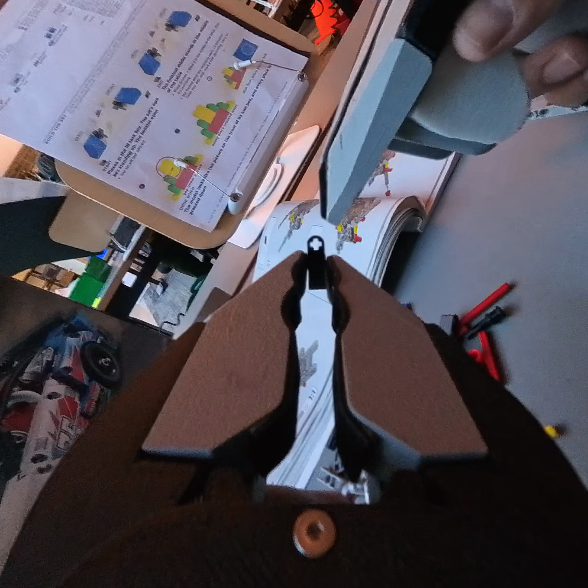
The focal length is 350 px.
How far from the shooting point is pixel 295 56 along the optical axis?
47.7 centimetres

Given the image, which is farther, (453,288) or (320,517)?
(453,288)

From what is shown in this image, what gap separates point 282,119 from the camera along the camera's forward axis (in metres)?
0.45

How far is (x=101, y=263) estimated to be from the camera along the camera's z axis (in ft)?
5.79

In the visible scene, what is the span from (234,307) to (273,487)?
13.2 cm

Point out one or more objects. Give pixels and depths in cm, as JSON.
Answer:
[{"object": "tan board stand", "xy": [137, 211], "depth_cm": 44.4}, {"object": "grey desk", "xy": [577, 279], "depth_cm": 16.2}]

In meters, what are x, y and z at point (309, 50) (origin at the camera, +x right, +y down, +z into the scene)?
(0.024, -0.342, 0.486)

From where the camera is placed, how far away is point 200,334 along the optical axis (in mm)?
93

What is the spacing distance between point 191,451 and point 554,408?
15.8cm

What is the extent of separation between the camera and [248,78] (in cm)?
47.3

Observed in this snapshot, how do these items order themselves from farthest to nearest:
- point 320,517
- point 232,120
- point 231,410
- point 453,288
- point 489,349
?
point 232,120
point 453,288
point 489,349
point 231,410
point 320,517

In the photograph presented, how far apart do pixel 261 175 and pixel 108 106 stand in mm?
211

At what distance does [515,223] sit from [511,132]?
0.10 m

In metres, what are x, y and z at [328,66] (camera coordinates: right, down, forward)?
(0.069, -0.433, 0.654)

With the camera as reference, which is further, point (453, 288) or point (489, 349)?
point (453, 288)

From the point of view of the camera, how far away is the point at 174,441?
0.07 metres

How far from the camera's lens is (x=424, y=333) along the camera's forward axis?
8.9 centimetres

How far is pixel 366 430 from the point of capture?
68 mm
